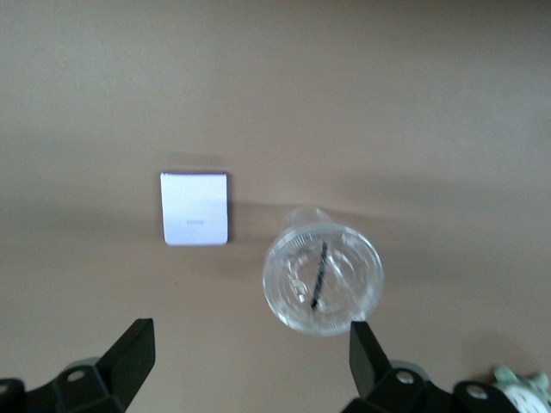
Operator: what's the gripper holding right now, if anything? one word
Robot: Nothing
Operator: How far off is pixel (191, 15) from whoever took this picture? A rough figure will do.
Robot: ~353 mm
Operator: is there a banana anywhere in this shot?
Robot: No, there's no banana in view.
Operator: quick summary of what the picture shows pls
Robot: A white square box and a clear glass with a dark stick-like thing showing in it sit on a beige surface, with two black gripper fingers at the bottom and a pale green object in the lower right corner.
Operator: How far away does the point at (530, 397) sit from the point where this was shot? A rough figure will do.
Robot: ~425 mm
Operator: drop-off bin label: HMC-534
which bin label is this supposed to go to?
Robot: It should go to the bin labelled HMC-534.
